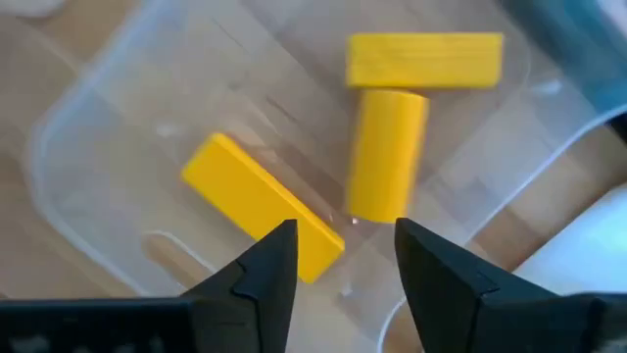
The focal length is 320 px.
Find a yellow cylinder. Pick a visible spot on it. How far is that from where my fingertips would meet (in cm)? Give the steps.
Where the fingertips would meet: pixel (348, 231), depth ~ 10.9 cm
Yellow cylinder: pixel (388, 142), depth ~ 14.9 cm
Ahead = object depth - fingertip depth = 14.9 - 10.9 = 4.0 cm
Right of the fingertips ~ 2.2 cm
Down from the fingertips ~ -3.5 cm
Total distance = sqrt(ahead**2 + right**2 + down**2) = sqrt(4.0**2 + 2.2**2 + (-3.5)**2) = 5.8 cm
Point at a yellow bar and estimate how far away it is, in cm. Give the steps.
Position in the image: (222, 173)
Edges: (198, 151), (327, 266)
Size in the image = sqrt((327 - 198)**2 + (266 - 151)**2) = 173 px
True size ~ 9.0 cm
Depth = focal length * true size / size in the image = 320 * 9.0 / 173 = 16.6 cm
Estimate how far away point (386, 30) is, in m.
0.17
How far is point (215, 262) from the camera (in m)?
0.19
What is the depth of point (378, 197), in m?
0.15
